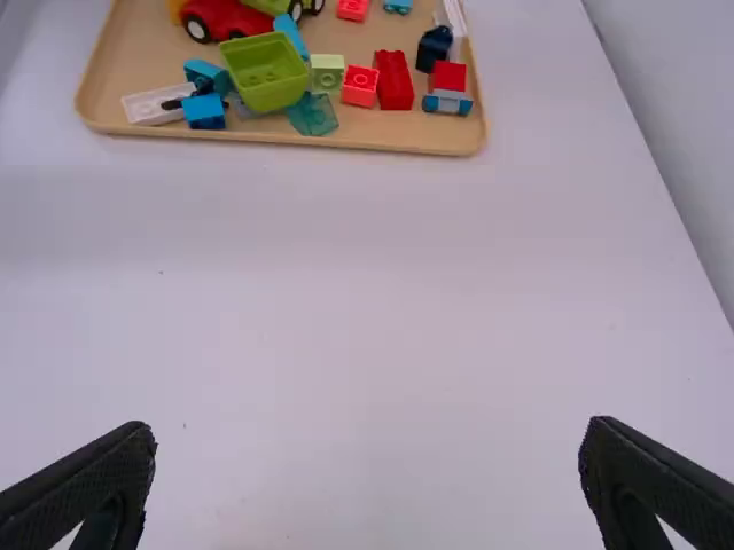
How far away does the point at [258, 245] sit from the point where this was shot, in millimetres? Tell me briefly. Around 360 millimeters.
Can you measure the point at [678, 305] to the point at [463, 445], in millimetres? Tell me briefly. Best guess: 235 millimeters.
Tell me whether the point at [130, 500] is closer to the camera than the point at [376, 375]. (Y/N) Y
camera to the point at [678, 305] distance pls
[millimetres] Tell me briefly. The camera is 385 millimeters from the point at [678, 305].
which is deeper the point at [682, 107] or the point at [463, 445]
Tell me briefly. The point at [682, 107] is the more distant one.
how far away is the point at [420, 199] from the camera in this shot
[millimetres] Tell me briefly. 401 millimeters.
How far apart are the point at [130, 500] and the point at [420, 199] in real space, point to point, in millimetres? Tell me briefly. ~348 millimeters
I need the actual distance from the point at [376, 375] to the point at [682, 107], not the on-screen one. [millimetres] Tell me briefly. 426 millimeters
